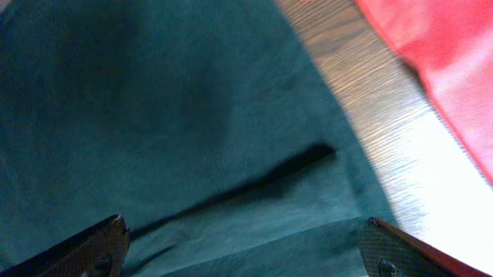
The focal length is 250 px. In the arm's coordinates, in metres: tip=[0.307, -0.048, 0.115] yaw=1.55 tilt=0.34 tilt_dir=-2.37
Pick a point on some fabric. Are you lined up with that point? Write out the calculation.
Fabric: pixel (175, 127)
Going straight down, the gripper lands at: (281, 152)
Error right in the image ≈ -0.099 m
Error up in the image ≈ 0.017 m
Image right, in the arm's axes = (cos(yaw), sin(yaw)) = (cos(1.55), sin(1.55)) = (0.021, 1.000)
Image up, in the arm's axes = (-sin(yaw), cos(yaw)) = (-1.000, 0.021)
Move = error right × image right + error up × image up = -0.099 × (0.021, 1.000) + 0.017 × (-1.000, 0.021) = (-0.019, -0.099) m
New position = tip + move = (0.307, -0.048) + (-0.019, -0.099) = (0.288, -0.147) m
Distance to move = √((-0.019)² + (-0.099)²) = 0.101 m
Lined up (within 0.02 m)? 0.101 ≥ 0.02, so no
